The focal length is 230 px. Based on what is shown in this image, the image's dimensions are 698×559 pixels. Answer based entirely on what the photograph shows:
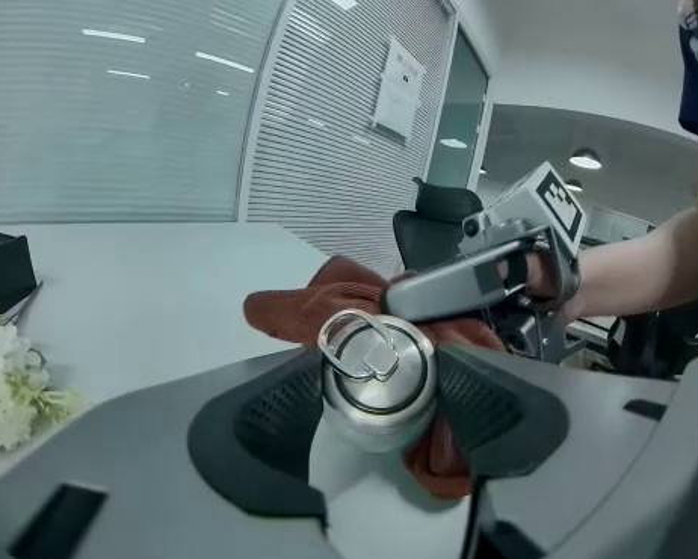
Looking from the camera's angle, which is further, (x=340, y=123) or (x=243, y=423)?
(x=340, y=123)

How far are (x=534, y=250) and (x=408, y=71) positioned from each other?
124.3 cm

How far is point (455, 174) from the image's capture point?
1615 mm

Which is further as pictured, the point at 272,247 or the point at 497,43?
the point at 497,43

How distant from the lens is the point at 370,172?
1.01m

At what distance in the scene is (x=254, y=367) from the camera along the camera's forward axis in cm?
7.2

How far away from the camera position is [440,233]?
2.419 ft

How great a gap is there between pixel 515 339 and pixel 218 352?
294 mm

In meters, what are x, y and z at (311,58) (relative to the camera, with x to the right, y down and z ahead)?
(-0.162, -0.780, 0.587)

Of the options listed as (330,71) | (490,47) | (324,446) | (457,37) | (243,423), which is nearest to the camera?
(243,423)

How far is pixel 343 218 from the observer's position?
103.6 cm

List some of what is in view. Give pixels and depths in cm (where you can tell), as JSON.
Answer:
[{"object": "ring-topped container", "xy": [378, 376]}, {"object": "cloth", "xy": [302, 307], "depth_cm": 13.9}]

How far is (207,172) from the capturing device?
60.9 centimetres

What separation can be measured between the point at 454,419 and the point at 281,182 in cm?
85.2

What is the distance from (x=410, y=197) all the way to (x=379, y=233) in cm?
31.8

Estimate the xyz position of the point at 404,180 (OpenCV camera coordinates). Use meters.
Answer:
(0.312, -0.566, 1.194)

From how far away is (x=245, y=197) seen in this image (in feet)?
2.32

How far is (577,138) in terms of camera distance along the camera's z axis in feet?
5.30
